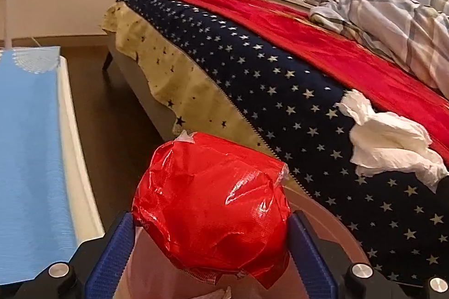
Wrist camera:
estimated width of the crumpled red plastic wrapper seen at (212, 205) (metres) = 0.067
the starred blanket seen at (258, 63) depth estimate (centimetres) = 37.9
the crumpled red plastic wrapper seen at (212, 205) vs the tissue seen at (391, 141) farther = tissue
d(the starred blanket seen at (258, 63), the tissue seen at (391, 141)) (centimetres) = 26.3
